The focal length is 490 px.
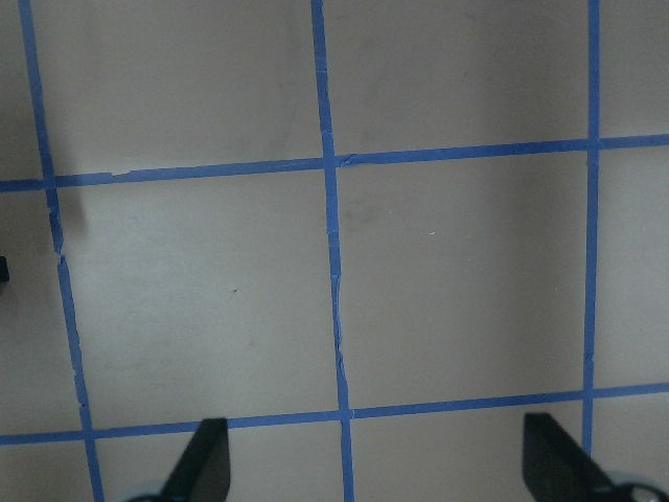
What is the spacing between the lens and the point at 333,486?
478 mm

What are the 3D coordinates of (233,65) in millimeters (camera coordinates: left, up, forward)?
(87, 159, 412)

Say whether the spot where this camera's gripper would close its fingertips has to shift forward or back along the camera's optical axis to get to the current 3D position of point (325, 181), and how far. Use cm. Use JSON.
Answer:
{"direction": "forward", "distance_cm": 27.0}

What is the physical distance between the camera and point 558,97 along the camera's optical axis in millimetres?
426

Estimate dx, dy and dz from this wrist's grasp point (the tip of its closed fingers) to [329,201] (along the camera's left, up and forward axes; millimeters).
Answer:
(18, 104, 273)

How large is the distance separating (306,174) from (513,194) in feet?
0.614

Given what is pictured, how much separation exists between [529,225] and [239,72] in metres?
0.290

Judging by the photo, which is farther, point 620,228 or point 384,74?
point 620,228

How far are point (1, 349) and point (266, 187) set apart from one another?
0.936 ft

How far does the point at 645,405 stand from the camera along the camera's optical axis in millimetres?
475

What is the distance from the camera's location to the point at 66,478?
465 mm

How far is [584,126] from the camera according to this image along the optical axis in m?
0.431

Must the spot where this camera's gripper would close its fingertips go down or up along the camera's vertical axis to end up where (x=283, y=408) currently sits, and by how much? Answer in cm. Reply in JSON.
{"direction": "down", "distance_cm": 9.1}

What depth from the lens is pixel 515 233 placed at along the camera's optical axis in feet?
1.457

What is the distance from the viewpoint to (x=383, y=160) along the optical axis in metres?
0.429

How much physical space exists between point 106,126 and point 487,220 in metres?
0.345

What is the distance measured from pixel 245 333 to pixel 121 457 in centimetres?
17.3

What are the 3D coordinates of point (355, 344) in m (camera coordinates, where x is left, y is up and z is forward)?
(-0.019, -0.086, 0.455)

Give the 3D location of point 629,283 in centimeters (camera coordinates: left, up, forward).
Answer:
(-27.6, -2.9, 45.5)

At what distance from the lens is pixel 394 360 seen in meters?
0.459

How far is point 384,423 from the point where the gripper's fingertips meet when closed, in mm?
328

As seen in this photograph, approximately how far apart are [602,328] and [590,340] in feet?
0.052

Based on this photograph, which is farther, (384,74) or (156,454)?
(156,454)

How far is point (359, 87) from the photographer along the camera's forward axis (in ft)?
1.374

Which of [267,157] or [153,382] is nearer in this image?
[267,157]
